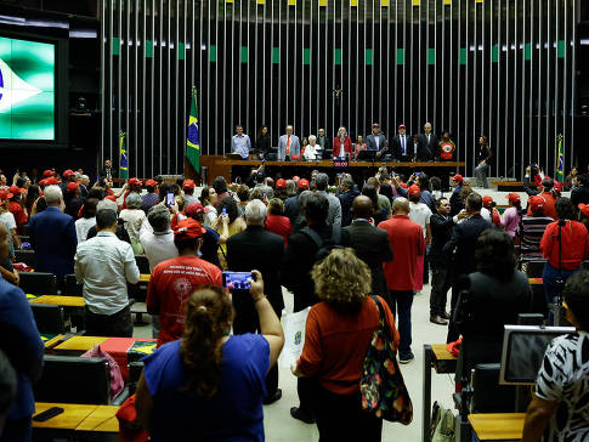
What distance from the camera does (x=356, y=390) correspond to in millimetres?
2696

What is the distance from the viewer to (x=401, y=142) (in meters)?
14.4

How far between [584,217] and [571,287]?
4.00 m

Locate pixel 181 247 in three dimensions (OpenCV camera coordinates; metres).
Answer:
(-0.63, 0.14, 3.50)

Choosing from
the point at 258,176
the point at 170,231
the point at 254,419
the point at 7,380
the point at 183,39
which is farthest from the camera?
the point at 183,39

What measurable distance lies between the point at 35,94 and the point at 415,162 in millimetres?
9442

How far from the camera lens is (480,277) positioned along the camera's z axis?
332 cm

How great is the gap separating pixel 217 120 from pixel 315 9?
181 inches

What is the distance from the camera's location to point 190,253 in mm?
3522

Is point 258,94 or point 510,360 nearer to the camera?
point 510,360

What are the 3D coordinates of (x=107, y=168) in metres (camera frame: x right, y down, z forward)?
(-4.33, -1.24, 14.49)

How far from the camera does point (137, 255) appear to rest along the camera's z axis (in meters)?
6.38

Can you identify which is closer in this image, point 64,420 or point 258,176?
point 64,420

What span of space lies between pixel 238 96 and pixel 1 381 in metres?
18.1

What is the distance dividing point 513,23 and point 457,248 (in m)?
14.2

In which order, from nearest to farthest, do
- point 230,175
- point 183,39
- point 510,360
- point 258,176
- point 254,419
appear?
point 254,419 → point 510,360 → point 258,176 → point 230,175 → point 183,39

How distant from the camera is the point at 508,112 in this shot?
17719 millimetres

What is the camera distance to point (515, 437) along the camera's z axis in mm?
2710

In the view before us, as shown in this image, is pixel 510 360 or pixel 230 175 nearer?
pixel 510 360

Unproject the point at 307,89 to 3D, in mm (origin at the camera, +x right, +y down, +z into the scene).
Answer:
(420, -4125, 19051)

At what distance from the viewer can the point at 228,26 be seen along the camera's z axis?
1855 cm

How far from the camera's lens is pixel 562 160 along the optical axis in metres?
14.9

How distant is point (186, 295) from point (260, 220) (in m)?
1.10
